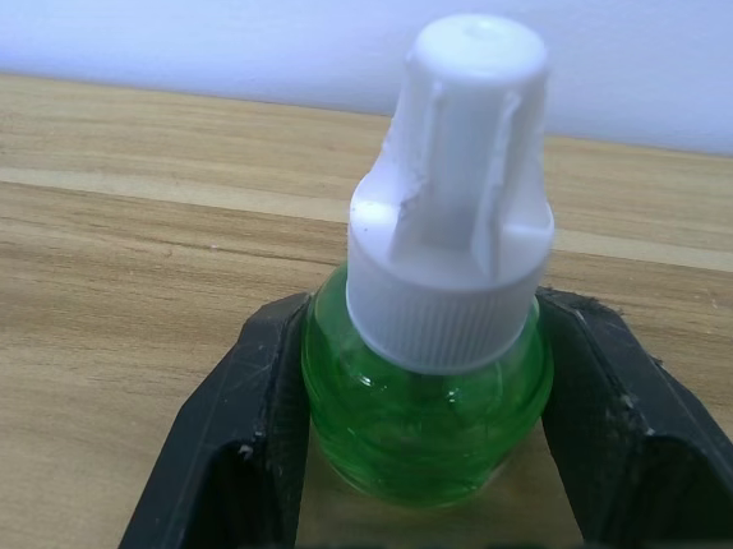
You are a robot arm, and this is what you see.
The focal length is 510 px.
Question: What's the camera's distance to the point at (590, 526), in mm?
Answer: Approximately 69mm.

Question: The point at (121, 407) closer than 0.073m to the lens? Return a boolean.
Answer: False

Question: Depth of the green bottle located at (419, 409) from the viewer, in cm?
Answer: I'd say 6.9cm.

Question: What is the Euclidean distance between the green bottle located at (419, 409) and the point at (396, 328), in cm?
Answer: They're about 1.3cm apart.

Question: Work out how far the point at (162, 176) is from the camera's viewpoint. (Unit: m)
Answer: 0.152m.

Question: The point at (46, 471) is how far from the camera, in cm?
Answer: The depth is 9.2cm.

